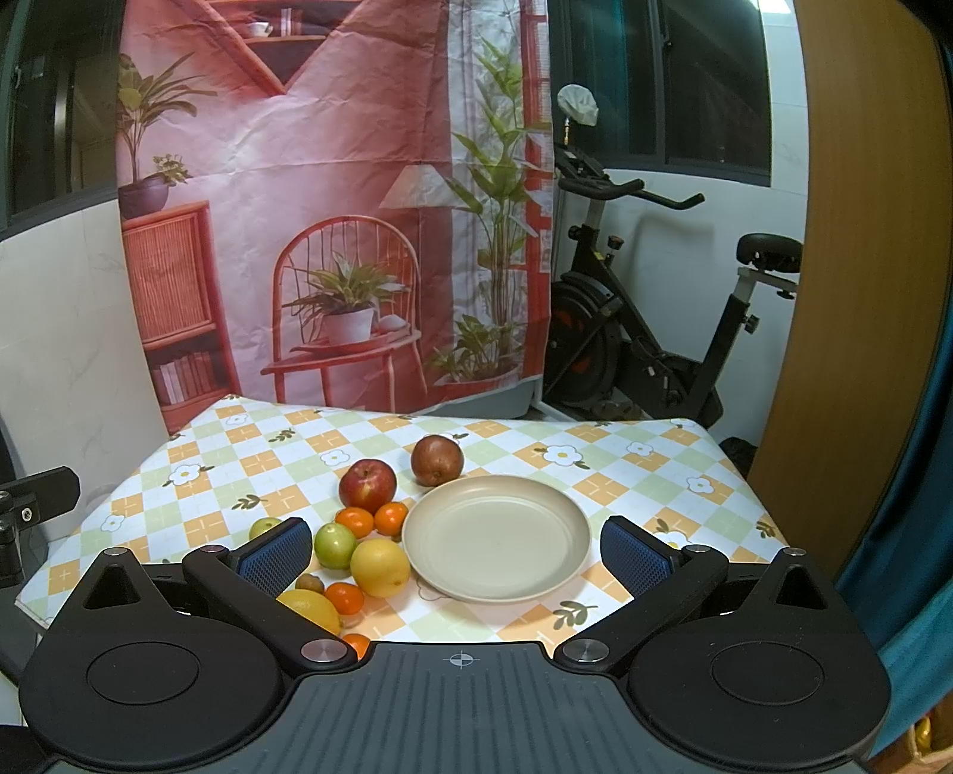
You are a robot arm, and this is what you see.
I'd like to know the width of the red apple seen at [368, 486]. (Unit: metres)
0.063
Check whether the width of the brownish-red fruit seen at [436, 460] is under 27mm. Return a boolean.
False
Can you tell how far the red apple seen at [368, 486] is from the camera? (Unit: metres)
0.478
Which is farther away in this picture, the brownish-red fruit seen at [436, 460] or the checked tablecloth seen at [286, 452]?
checked tablecloth
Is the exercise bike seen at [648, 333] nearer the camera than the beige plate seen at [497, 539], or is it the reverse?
beige plate
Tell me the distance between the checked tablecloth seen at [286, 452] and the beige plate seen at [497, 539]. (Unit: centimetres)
35.2
